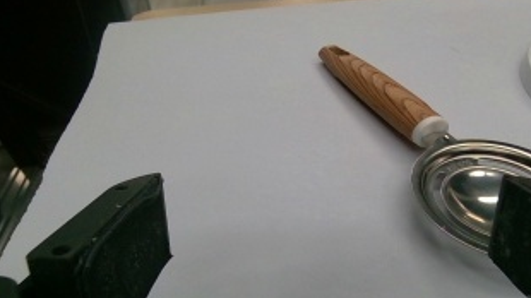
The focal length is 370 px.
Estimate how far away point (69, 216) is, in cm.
17.2
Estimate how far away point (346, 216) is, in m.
0.167
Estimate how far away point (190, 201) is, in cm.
17.7
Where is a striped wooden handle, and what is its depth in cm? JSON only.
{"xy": [382, 96], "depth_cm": 20.7}
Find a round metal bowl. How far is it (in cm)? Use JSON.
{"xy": [489, 185], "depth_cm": 16.1}
